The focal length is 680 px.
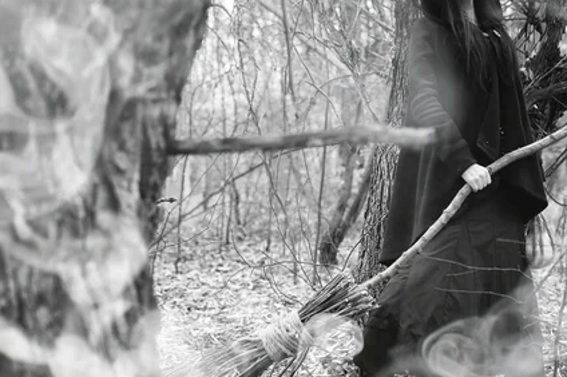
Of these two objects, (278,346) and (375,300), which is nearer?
(278,346)

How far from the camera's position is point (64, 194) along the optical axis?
1308 millimetres

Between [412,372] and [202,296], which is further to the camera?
[202,296]

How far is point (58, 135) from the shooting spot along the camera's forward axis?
1290 millimetres

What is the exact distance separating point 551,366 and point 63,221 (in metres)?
2.70

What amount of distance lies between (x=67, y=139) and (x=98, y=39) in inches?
7.7

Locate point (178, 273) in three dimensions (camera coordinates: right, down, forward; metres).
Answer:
(-0.92, 0.75, 6.05)

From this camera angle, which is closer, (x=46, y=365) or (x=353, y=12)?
(x=46, y=365)

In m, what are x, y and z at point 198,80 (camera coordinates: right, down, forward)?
(-0.74, -0.94, 5.93)

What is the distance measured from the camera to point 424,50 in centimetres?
252

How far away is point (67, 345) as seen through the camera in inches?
54.2

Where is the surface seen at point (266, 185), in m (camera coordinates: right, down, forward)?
(-0.25, -0.05, 10.09)

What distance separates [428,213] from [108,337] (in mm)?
1425

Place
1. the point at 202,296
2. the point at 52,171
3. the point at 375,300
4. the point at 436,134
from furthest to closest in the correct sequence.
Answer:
the point at 202,296 → the point at 375,300 → the point at 436,134 → the point at 52,171

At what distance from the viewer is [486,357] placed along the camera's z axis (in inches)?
97.9

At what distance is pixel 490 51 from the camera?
2574 mm

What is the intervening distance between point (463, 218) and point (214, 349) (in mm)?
1013

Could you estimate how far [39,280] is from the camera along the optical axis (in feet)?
4.38

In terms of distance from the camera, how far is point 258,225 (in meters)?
9.43

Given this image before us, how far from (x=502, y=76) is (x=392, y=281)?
0.90 m

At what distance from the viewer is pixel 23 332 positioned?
1351 millimetres

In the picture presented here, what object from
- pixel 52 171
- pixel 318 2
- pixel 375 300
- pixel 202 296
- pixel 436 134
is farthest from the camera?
pixel 202 296

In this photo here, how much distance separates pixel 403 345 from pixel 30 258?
1.46 metres
